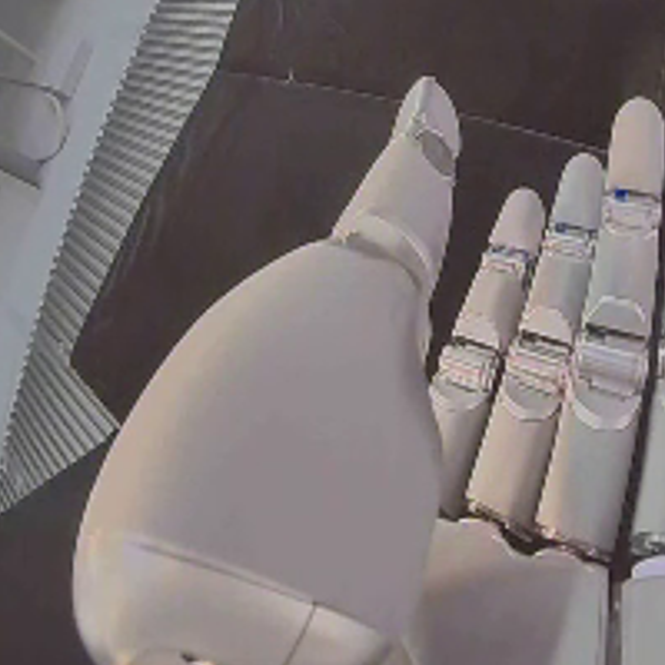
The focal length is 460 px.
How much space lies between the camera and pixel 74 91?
1417 millimetres

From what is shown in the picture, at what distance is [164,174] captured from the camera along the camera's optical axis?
105.8 centimetres

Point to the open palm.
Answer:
(530, 553)

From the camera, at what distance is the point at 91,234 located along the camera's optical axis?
1.26 metres

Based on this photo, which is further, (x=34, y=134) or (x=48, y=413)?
(x=34, y=134)

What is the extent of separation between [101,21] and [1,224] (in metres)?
0.75

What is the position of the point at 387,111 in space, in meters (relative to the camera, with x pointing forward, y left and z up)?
(0.798, -0.101, 0.332)

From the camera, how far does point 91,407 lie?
1.15m

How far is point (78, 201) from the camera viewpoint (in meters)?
1.33

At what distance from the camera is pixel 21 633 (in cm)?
58.9

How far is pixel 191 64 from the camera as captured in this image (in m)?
1.14

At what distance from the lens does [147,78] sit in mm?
1234

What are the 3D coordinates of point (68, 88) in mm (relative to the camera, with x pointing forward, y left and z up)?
(1436, 1011, 700)

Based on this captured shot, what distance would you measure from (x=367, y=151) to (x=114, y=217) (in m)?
0.80

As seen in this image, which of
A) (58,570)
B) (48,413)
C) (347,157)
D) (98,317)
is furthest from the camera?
(48,413)

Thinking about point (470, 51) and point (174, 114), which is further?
point (174, 114)

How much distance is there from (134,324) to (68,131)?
839mm

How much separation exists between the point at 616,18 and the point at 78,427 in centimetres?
149.4
